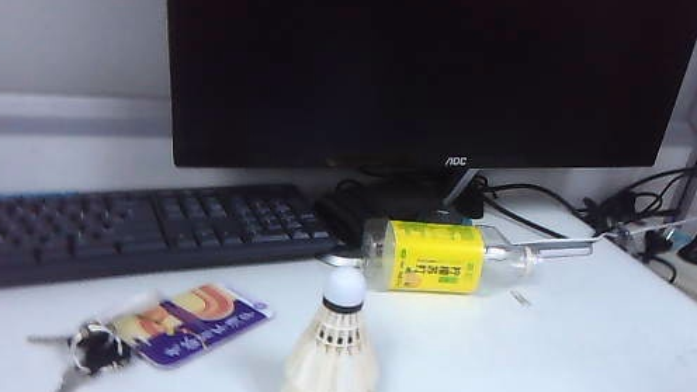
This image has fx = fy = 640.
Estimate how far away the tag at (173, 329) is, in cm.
50.5
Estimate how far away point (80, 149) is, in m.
0.601
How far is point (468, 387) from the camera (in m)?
0.490
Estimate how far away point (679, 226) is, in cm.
85.8
